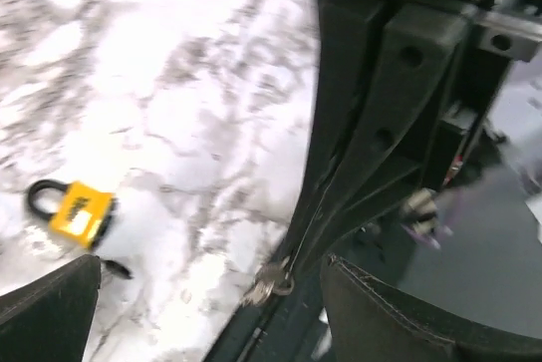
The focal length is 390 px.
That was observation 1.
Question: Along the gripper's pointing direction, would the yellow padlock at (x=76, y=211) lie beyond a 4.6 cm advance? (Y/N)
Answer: Y

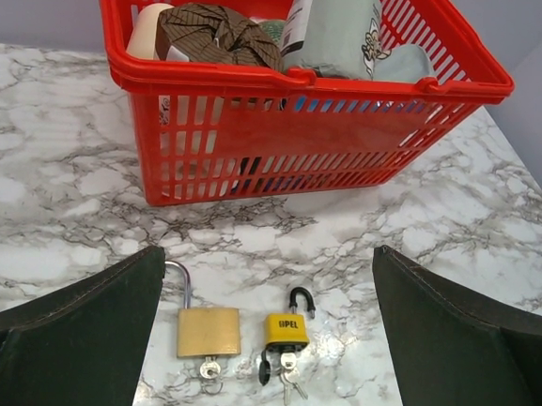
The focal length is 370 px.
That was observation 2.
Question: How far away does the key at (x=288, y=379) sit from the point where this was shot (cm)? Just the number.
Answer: 40.5

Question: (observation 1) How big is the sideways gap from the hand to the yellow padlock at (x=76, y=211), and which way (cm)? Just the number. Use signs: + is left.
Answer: 10.9

